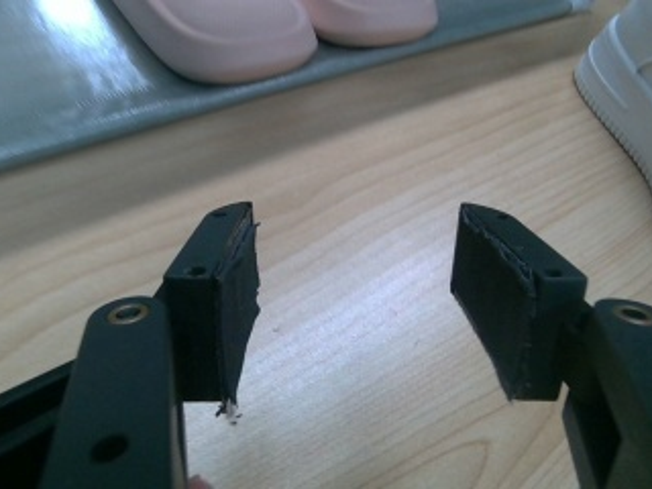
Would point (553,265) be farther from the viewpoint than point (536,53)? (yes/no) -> no
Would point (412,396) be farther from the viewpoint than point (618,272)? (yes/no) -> no
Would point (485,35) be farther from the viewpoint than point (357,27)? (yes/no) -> yes
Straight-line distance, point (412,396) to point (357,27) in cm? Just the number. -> 20
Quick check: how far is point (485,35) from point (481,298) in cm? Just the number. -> 29
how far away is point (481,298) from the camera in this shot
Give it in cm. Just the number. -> 10
